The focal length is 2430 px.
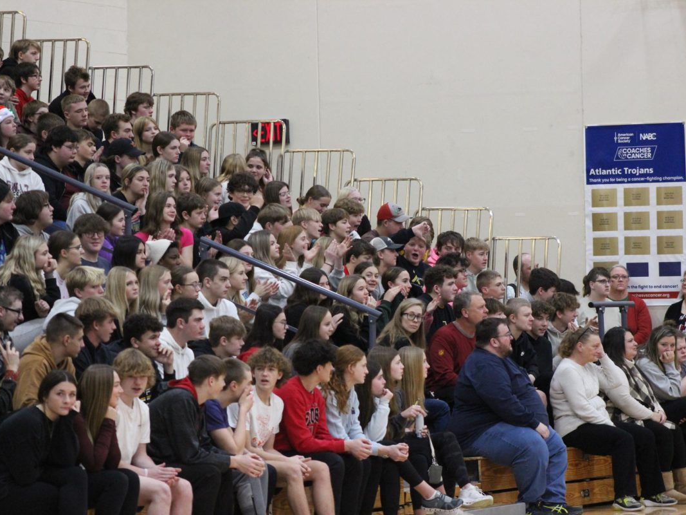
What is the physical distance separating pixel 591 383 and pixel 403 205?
895 cm

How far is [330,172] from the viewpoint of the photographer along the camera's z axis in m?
26.5

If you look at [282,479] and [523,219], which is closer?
[282,479]

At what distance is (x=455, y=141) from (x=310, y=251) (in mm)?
8135

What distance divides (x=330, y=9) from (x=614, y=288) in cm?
605

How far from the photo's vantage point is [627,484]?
676 inches

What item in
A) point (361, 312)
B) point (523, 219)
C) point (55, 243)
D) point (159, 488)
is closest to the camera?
point (159, 488)

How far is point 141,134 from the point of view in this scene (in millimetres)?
20462

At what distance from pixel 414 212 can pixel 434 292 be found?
8223 mm

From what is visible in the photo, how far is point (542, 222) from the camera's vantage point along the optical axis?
1010 inches

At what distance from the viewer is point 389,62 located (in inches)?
1053

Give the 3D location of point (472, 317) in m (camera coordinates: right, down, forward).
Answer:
(0.92, 0.42, 17.35)

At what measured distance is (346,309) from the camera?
55.4ft

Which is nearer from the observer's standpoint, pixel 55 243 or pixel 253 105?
pixel 55 243

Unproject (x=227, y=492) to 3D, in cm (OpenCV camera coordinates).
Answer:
(-59, 120, 1252)

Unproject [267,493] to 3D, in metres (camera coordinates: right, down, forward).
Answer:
(-0.40, 1.25, 12.95)

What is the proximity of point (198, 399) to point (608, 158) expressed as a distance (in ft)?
44.1

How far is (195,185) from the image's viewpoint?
19491 mm

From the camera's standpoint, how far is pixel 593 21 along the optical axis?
25.5m

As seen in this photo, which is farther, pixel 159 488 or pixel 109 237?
pixel 109 237

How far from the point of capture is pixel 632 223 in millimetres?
25329

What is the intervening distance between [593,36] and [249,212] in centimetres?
713

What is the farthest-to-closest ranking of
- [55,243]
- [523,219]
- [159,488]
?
1. [523,219]
2. [55,243]
3. [159,488]
